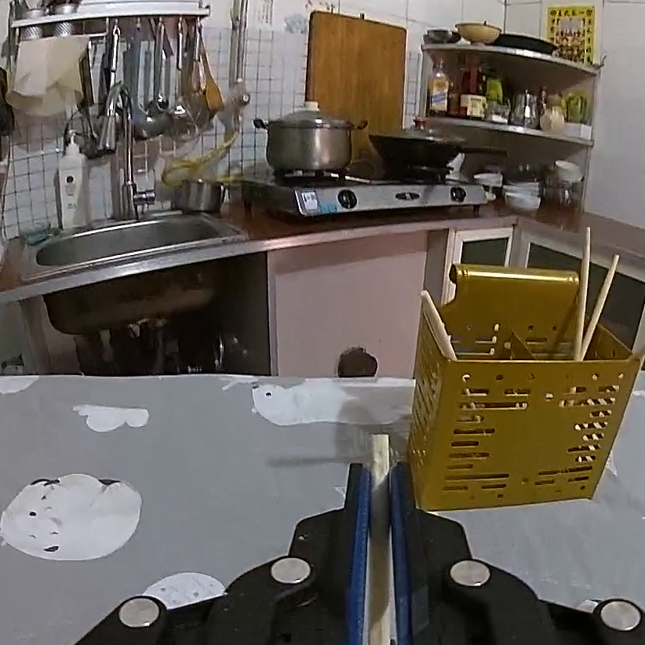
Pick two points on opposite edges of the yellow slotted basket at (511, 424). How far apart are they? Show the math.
Real size ~ 18.5 cm
Edges: (516, 505), (534, 269)
Size in the image = sqrt((534 - 516)**2 + (505 - 269)**2) = 237 px
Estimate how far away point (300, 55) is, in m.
1.425
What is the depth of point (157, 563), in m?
0.279
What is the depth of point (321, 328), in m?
1.305
